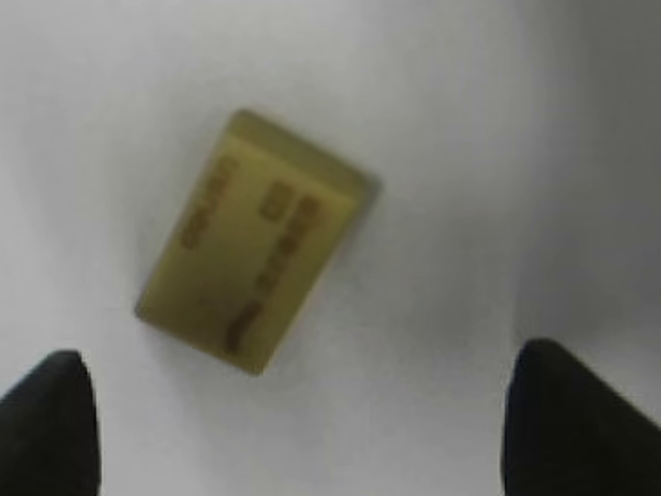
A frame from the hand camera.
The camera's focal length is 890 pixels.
Q1. Quick one: is the small yellow eraser under 1.5 inches wide? (yes/no)
A1. Yes.

Q2. camera to the small yellow eraser distance pls
Report lengths in inches. A rough figure will do. Tell me briefly.
A2. Looks like 5 inches.

